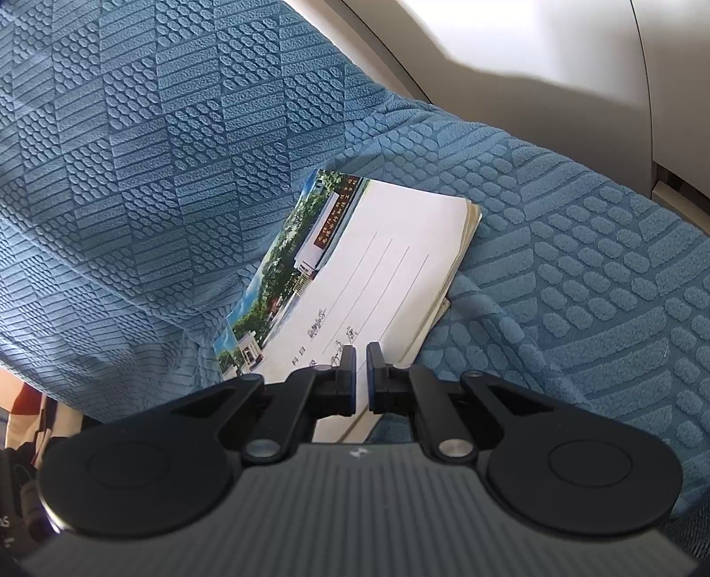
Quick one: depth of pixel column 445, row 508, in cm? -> Its depth is about 4.3 cm.
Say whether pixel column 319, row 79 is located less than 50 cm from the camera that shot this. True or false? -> True
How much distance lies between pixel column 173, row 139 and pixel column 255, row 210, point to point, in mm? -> About 111 mm apart.
